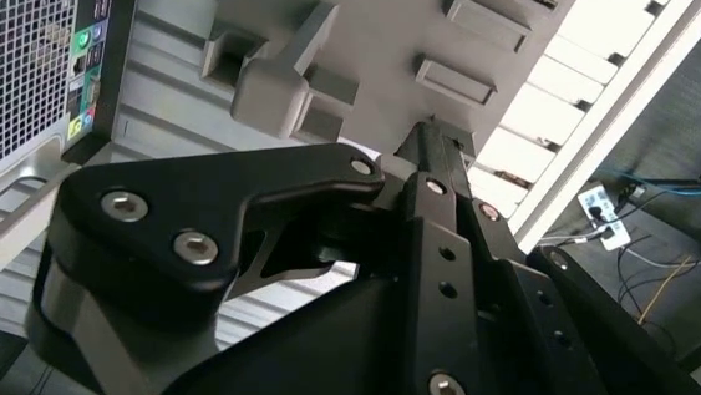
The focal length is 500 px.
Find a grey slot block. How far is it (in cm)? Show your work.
Location: (477, 19)
Opposite edges: (451, 7), (525, 42)
Size in the image = sqrt((525 - 451)**2 + (42 - 7)**2) = 82 px
Real size ~ 5.5 cm
Depth = focal length * real size / size in the image = 500 * 5.5 / 82 = 33.5 cm
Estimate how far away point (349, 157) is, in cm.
11.8
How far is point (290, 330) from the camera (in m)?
0.073
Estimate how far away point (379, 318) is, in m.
0.083
